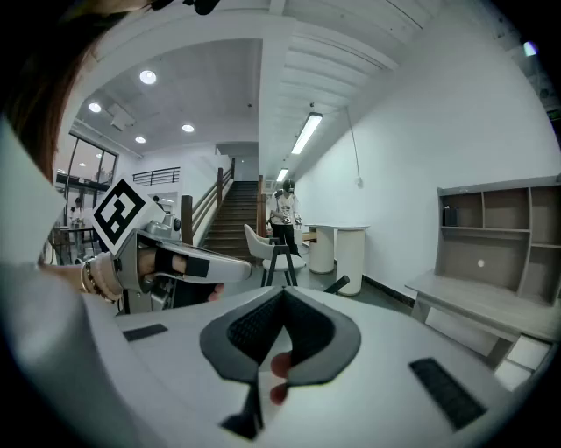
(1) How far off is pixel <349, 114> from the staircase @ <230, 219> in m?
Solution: 3.37
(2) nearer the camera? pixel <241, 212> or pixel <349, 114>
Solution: pixel <349, 114>
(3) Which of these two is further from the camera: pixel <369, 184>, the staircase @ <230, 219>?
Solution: staircase @ <230, 219>
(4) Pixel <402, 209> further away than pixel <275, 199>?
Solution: Nope
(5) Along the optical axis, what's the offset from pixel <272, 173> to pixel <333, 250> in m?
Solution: -2.66
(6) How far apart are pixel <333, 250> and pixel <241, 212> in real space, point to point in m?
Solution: 2.70
